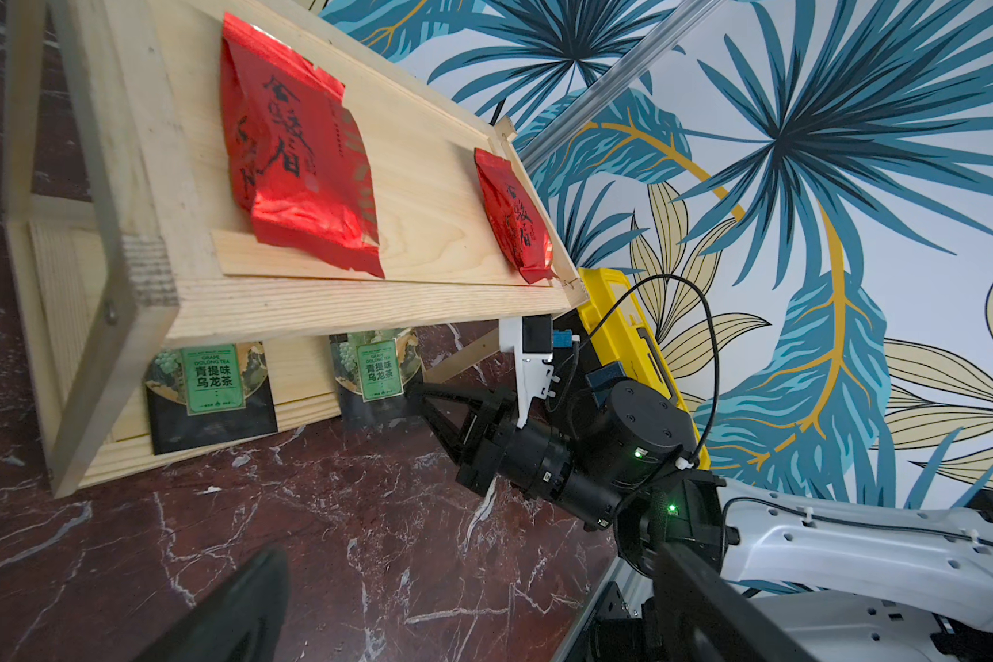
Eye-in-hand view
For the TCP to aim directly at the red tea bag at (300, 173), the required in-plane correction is 6.4 cm to the left and 7.6 cm up.
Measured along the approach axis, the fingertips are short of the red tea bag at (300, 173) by 9.4 cm.
